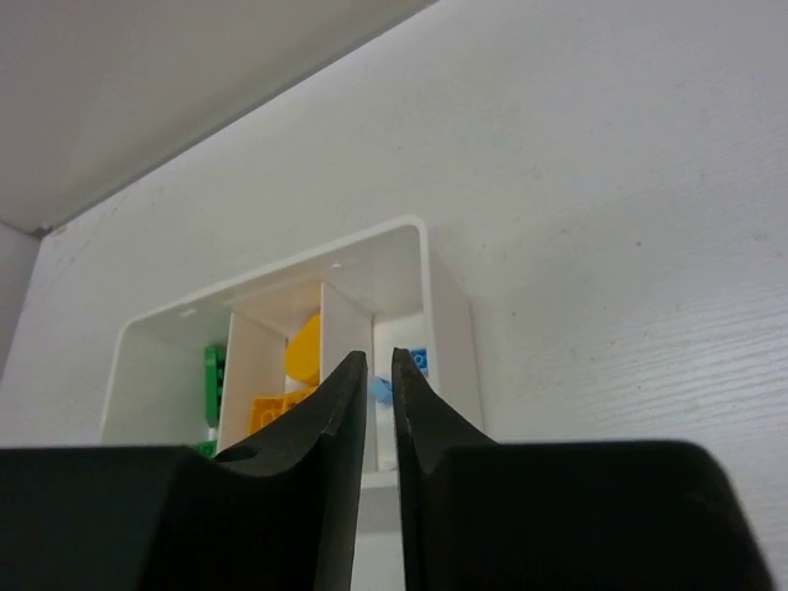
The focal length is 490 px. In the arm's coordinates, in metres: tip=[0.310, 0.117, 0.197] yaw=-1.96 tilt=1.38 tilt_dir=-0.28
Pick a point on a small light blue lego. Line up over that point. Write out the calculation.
Small light blue lego: at (382, 394)
Going straight down, the gripper lands at: (543, 449)
Gap right in the picture ~ -0.095 m
Gap up in the picture ~ 0.043 m
Picture right, in the arm's axes = (cos(yaw), sin(yaw)) = (cos(-1.96), sin(-1.96)) = (-0.379, -0.925)
Picture up, in the arm's axes = (-sin(yaw), cos(yaw)) = (0.925, -0.379)
Move = gap right * picture right + gap up * picture up = -0.095 * (-0.379, -0.925) + 0.043 * (0.925, -0.379) = (0.076, 0.072) m
Goal = tip + move = (0.310, 0.117) + (0.076, 0.072) = (0.386, 0.189) m
Length of the move = sqrt(0.076**2 + 0.072**2) = 0.105 m
Already lined up (within 0.02 m)? 0.105 >= 0.02, so no
